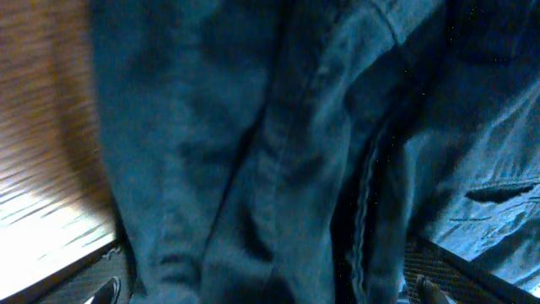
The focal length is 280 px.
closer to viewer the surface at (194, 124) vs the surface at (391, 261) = surface at (194, 124)
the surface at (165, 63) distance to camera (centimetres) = 6.8
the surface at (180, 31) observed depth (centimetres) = 6.6
